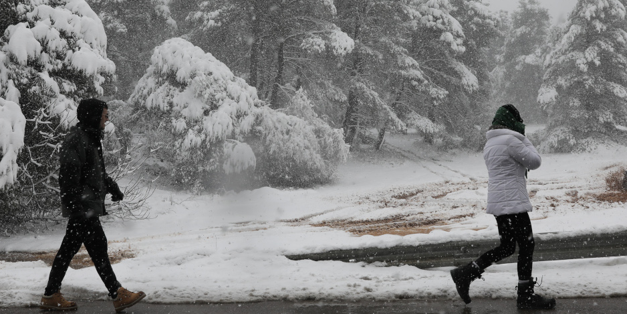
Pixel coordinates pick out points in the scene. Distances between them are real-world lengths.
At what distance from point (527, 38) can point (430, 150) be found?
83.4ft

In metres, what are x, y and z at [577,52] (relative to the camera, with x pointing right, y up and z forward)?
(14.07, 5.56, 27.02)

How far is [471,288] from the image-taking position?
15.1 feet

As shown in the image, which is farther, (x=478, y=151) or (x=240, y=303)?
(x=478, y=151)

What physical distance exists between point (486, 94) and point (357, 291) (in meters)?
27.4

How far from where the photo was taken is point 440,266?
206 inches

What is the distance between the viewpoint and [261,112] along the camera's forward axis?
17.0 meters

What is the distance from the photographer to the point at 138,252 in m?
7.59

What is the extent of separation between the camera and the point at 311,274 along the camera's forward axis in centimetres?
512

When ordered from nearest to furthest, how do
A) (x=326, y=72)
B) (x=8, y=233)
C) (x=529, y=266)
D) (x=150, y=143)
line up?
(x=529, y=266)
(x=8, y=233)
(x=150, y=143)
(x=326, y=72)

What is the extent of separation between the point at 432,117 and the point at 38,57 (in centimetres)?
2239

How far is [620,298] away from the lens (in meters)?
4.26

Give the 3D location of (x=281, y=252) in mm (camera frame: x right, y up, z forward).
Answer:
(-348, -1050, 5695)

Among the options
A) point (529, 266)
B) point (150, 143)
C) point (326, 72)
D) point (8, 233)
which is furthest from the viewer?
point (326, 72)

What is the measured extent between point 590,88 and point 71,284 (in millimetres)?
27666

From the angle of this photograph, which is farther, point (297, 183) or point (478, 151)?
point (478, 151)

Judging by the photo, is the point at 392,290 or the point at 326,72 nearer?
the point at 392,290

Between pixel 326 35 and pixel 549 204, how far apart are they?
13.5 m

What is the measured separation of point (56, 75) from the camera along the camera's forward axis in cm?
1090

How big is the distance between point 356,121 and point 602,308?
73.0ft

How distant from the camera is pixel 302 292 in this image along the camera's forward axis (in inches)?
179

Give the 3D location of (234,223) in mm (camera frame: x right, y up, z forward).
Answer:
(-1779, -1498, 11621)

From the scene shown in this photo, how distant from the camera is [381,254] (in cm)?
535
